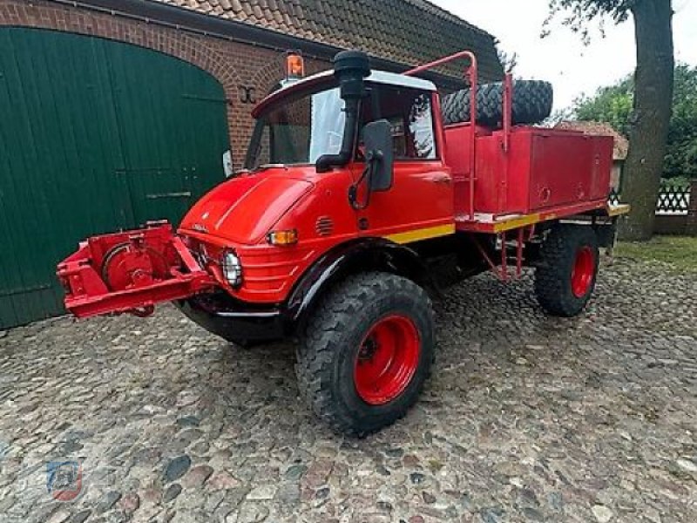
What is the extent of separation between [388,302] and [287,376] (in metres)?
1.33

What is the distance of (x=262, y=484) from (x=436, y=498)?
37.2 inches

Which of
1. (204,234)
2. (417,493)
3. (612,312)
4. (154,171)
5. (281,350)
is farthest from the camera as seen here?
(154,171)

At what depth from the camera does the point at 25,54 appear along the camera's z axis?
4.59m

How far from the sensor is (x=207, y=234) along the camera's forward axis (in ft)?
9.00

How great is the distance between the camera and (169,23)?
545 centimetres

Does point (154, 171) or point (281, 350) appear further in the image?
point (154, 171)

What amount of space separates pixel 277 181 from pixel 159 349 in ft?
8.01

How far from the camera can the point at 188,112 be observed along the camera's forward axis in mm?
5836

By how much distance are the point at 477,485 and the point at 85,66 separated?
19.0ft

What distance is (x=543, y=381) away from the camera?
10.8 feet

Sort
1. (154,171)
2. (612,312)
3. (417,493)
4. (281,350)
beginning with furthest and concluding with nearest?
(154,171) → (612,312) → (281,350) → (417,493)

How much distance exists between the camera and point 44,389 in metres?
3.47

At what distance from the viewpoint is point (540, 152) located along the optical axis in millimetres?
3607

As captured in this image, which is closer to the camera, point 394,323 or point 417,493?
point 417,493

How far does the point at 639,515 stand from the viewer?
2.07 metres

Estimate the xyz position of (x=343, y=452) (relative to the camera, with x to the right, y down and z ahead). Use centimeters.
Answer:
(-3, 117, 258)

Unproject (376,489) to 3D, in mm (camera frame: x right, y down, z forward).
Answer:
(152, 1227, 2279)

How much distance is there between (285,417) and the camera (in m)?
2.95

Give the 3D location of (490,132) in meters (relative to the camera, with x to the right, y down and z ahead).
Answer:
(1.25, -1.14, 3.72)

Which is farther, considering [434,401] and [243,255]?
[434,401]

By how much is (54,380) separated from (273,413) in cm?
207

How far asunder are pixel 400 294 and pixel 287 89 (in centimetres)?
168
